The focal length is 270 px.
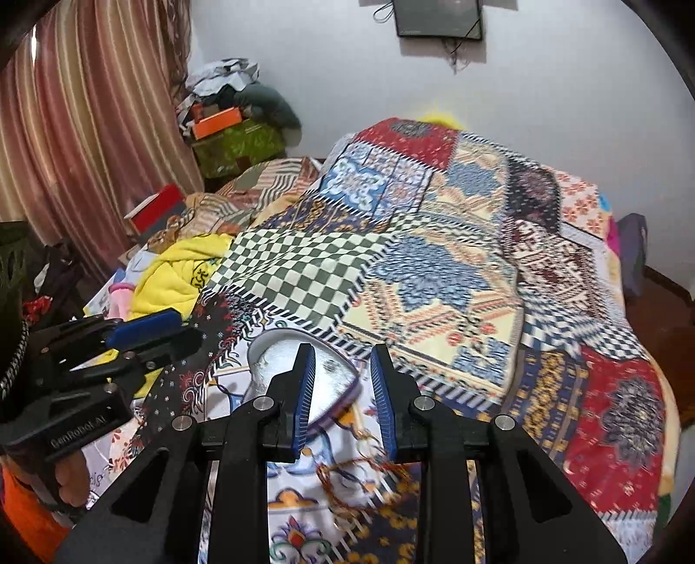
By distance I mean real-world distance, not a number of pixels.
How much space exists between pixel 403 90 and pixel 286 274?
130.2 centimetres

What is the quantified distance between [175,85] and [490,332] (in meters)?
2.270

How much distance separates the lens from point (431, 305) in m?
0.247

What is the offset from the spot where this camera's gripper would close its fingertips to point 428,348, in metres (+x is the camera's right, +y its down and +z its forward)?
(0.077, 0.018, 0.093)

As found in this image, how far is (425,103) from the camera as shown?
106.5 centimetres

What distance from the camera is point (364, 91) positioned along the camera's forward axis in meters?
1.154

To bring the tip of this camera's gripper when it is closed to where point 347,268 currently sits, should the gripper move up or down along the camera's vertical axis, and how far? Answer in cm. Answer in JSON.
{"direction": "up", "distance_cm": 5.6}

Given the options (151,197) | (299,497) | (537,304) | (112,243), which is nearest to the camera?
(299,497)

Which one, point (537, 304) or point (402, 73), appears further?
point (402, 73)

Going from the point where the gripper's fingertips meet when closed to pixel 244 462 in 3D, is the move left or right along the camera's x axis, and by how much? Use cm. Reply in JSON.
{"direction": "left", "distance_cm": 2.5}

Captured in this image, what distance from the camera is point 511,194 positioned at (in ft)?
1.526

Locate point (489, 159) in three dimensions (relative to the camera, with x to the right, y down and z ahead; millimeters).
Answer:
(366, -309, 525)

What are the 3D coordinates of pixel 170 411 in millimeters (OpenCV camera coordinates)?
(-193, 144, 240)

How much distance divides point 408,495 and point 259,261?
13.44 inches

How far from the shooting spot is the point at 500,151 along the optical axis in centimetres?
53.6

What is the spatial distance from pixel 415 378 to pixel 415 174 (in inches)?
18.91

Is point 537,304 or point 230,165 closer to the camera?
point 537,304

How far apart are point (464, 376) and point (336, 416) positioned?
0.114 metres

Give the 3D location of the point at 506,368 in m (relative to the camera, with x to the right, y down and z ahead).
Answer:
(0.147, 0.072, 0.194)

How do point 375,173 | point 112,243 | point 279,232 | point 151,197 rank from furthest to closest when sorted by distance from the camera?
point 112,243 → point 151,197 → point 375,173 → point 279,232

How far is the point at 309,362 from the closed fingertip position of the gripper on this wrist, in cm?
2.6

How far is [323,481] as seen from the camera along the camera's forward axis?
0.562 feet

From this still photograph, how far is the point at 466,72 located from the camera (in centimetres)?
83.6

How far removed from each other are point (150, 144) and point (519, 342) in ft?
6.470

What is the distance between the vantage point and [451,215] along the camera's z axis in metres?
0.471

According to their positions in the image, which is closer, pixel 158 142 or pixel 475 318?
pixel 475 318

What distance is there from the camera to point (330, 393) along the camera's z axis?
0.652 feet
